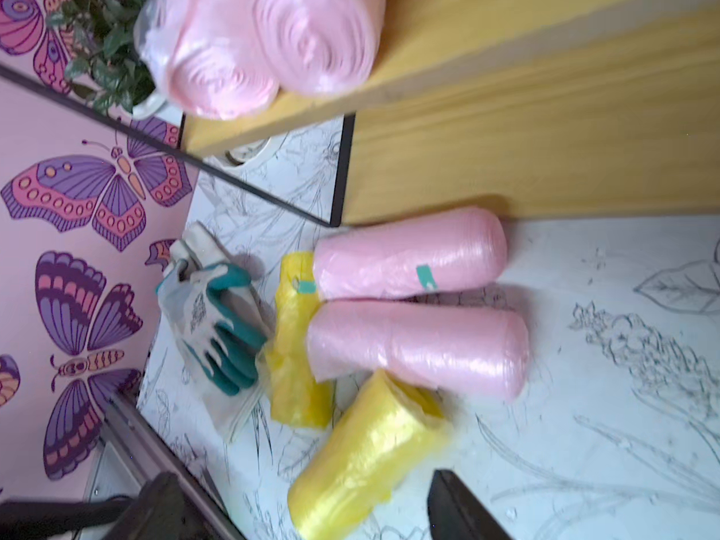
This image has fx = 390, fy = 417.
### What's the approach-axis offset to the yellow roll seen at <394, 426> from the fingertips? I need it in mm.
121

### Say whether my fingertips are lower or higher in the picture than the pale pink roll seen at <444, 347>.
Lower

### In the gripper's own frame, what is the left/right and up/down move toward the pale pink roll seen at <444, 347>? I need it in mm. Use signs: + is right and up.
(87, -57)

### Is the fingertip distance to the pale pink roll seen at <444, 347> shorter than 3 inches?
No

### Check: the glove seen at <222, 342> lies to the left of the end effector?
Yes

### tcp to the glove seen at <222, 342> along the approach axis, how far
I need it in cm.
26.6

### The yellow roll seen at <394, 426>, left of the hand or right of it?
right

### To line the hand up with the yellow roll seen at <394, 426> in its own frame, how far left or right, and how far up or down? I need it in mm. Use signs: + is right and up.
(58, -105)

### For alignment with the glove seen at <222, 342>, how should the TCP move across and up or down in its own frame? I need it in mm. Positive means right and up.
(-86, -149)

